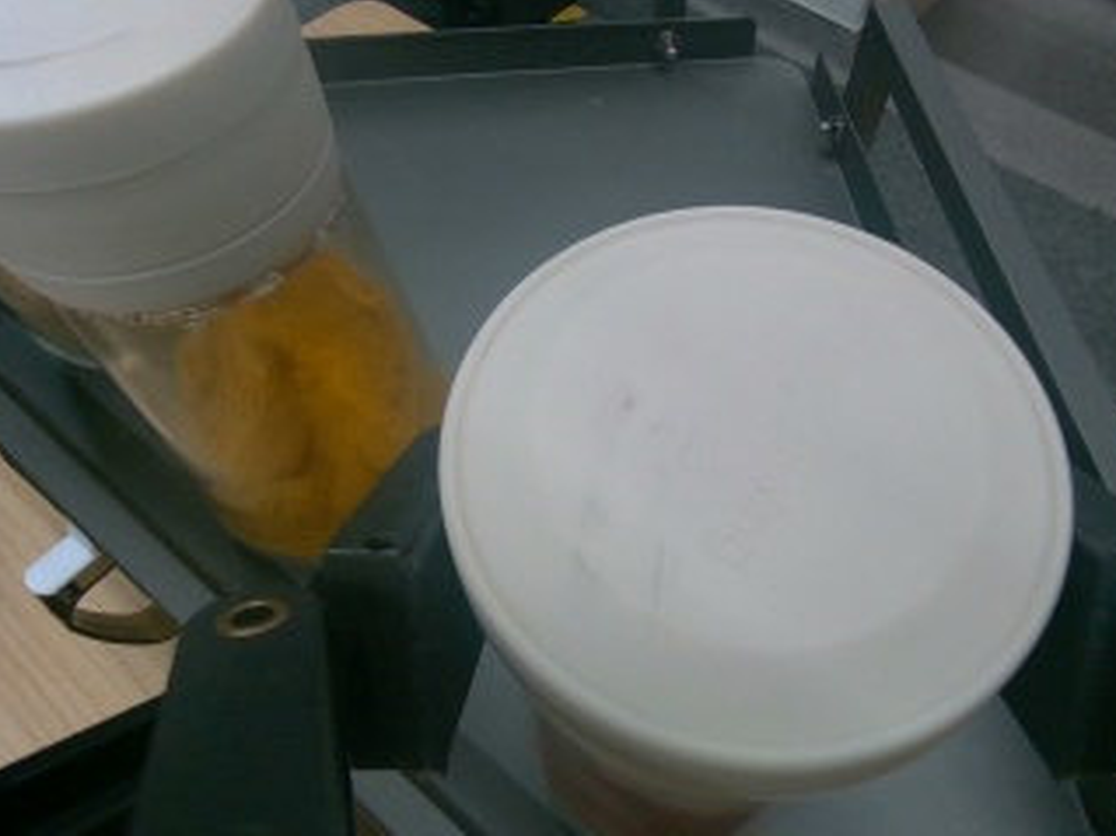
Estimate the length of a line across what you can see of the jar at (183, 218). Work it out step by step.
Real size: about 5.0 cm
Opposite edges: (70, 322), (321, 93)
Size in the image = sqrt((321 - 70)^2 + (322 - 93)^2) = 340 px
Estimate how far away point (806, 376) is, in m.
0.068
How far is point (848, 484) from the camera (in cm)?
6.3
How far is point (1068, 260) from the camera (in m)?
1.190
